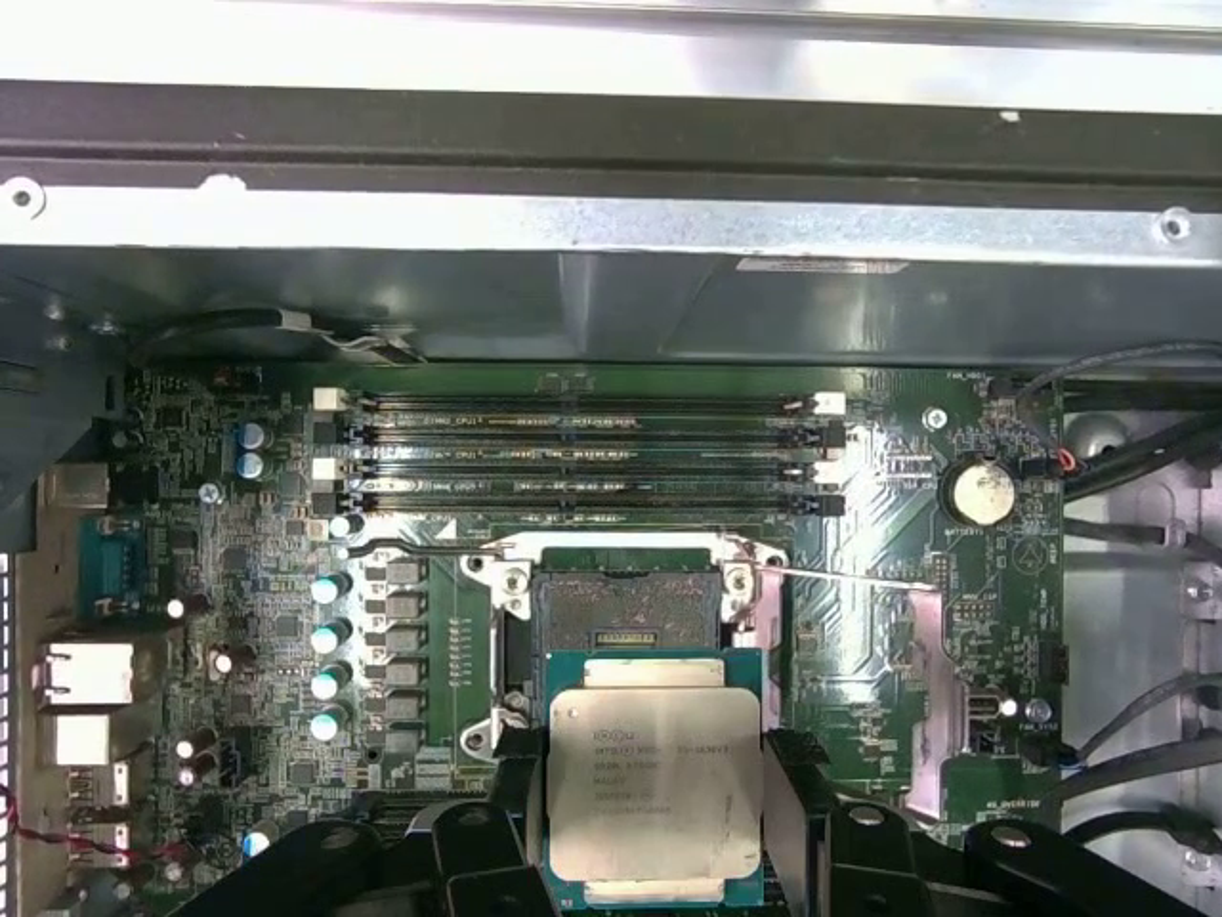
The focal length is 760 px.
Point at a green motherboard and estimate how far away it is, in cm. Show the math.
Pixel: (884, 478)
Endpoints: (175, 639), (1061, 614)
Size in pixels = √((1061 − 175)² + (639 − 614)²) = 886 px
Physical size ≈ 28.4 cm
Depth = focal length × physical size / size in pixels = 760 × 28.4 / 886 = 24.4 cm
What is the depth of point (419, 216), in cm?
9.0
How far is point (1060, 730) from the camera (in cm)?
24.6
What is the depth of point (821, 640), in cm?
24.3
